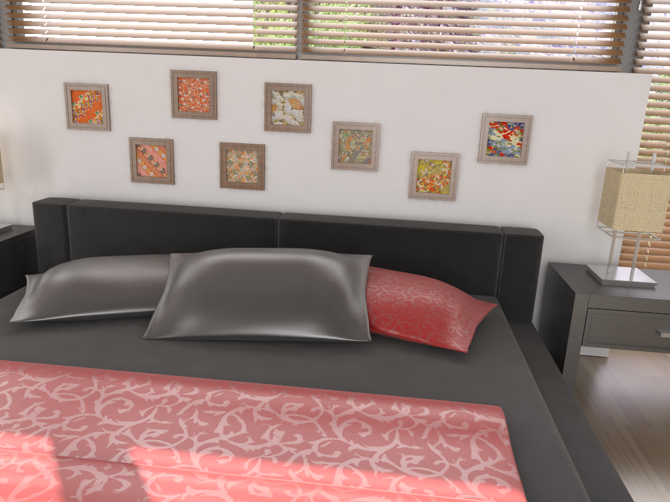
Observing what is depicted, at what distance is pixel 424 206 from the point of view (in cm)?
250

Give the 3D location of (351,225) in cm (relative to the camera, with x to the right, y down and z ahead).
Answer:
(7, -10, 237)

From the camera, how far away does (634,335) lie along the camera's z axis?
2.10 meters

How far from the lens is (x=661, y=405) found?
85.5 inches

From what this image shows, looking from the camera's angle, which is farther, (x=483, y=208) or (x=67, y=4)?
(x=67, y=4)

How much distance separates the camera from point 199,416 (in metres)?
1.35

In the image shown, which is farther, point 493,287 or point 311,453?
point 493,287

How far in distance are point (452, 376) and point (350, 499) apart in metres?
0.67

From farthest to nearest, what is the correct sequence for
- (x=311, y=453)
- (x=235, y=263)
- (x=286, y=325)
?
1. (x=235, y=263)
2. (x=286, y=325)
3. (x=311, y=453)

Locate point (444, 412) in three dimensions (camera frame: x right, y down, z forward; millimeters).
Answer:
(261, 385, 1380)

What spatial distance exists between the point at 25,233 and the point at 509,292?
2.10 m

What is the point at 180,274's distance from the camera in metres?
1.94

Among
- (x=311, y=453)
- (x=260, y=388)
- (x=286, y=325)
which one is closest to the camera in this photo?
(x=311, y=453)

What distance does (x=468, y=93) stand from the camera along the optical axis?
2.36 m

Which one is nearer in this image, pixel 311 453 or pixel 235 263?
pixel 311 453

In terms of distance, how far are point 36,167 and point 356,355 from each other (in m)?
1.82

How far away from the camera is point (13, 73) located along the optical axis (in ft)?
8.37

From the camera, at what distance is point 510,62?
2.60 m

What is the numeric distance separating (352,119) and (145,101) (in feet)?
2.97

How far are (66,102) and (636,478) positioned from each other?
2603mm

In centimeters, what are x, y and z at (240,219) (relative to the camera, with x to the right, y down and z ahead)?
(-39, -13, 241)

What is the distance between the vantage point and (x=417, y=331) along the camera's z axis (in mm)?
1825

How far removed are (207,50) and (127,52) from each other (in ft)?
1.26
